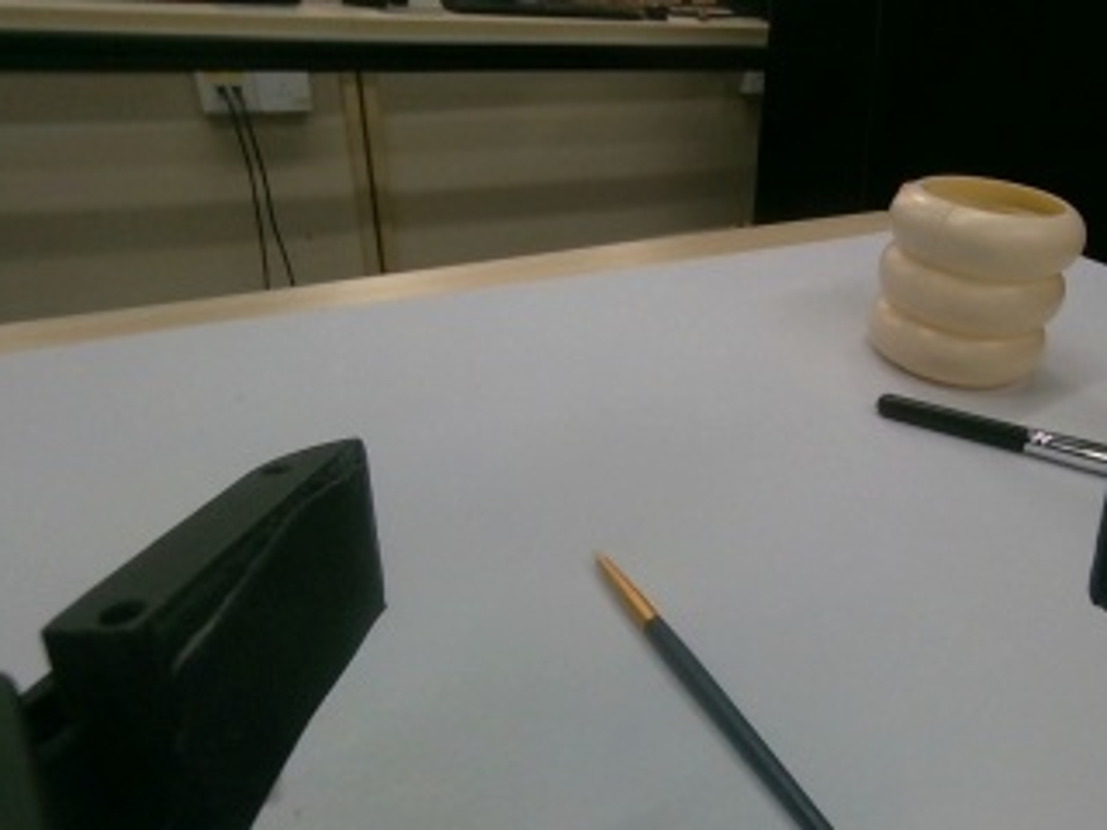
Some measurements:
[request] how wide is the cream holder near (987, 233), more than 16 centimetres?
[reply] no
[request] For the cream holder near (987, 233) and the pen near (662, 638), which is farther from the camera?
[reply] the cream holder
